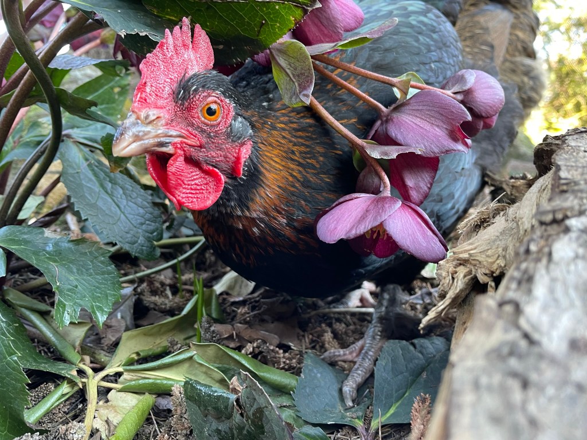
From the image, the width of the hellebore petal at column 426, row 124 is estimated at 0.030 m.
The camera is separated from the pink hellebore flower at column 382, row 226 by 0.348 m.
